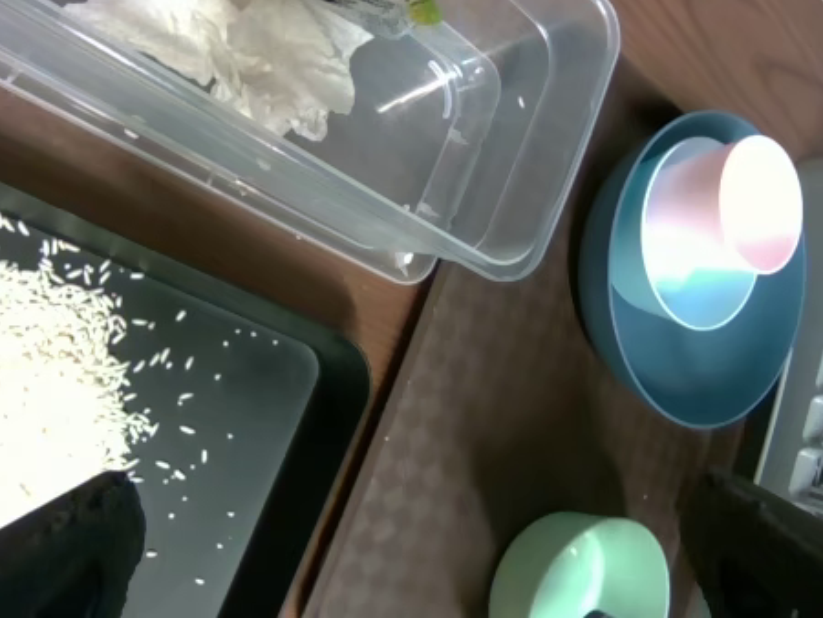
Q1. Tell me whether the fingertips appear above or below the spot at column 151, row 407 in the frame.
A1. below

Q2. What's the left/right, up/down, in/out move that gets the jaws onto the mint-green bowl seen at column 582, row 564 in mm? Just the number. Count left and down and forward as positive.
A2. -108, 238, 181

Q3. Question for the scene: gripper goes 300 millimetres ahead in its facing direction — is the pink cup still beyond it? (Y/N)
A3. N

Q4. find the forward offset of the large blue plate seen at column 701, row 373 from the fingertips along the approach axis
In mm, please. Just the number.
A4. 275

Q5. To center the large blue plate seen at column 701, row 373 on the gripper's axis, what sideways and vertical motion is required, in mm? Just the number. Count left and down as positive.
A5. -206, 162

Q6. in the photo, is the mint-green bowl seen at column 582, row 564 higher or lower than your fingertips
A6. lower

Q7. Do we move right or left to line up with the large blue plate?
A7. right

